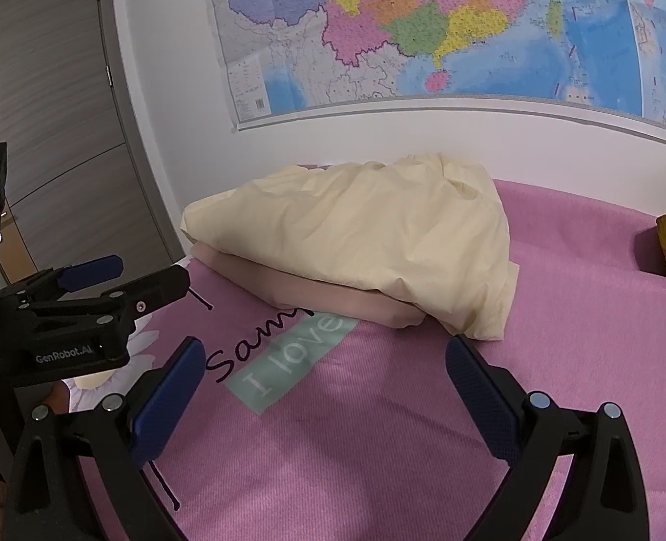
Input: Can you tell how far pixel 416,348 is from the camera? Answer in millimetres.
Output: 215mm
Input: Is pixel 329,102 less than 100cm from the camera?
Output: yes
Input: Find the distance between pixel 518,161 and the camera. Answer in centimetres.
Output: 28.4cm
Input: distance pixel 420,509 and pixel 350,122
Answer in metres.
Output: 0.473m
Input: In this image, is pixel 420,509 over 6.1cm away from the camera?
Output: yes
